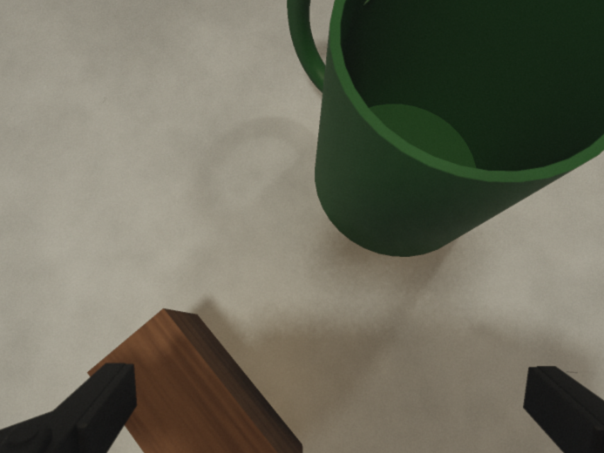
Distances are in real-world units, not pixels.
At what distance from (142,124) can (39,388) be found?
0.14 meters

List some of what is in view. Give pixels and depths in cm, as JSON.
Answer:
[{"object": "mug", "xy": [452, 105], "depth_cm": 19.6}, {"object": "block", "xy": [197, 398], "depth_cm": 13.0}]

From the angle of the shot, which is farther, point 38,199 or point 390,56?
point 38,199

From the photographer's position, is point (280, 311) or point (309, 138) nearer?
point (280, 311)

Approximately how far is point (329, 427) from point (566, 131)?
15.0 centimetres

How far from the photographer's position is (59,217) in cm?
19.7

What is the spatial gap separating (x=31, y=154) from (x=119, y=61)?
7.1 cm

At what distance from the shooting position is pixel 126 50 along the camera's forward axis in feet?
0.73

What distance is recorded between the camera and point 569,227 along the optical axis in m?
0.20

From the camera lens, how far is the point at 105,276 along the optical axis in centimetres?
18.9

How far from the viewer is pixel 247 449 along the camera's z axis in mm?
126

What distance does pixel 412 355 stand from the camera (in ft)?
0.59

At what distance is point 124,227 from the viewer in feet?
0.64

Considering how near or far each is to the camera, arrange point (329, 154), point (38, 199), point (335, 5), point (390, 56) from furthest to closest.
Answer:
point (38, 199) → point (390, 56) → point (329, 154) → point (335, 5)

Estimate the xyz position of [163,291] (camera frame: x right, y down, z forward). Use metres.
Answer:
(-0.068, 0.032, 0.187)

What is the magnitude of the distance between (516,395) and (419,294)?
0.06 meters

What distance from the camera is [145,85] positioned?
0.714ft

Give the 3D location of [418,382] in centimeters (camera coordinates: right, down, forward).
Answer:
(5.4, 7.2, 17.7)
